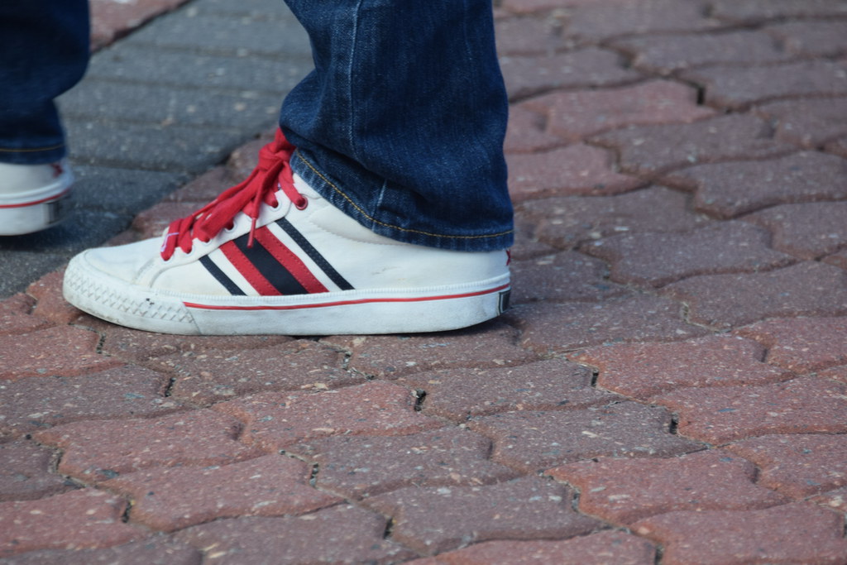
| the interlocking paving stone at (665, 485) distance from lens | 91.9 cm |
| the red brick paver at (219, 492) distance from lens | 90.5 cm |
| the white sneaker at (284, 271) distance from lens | 107.4 cm |
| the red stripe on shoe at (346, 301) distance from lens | 107.8 cm |
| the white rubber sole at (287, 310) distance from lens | 107.9 cm |
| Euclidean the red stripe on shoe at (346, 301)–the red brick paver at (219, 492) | 21.3 cm |
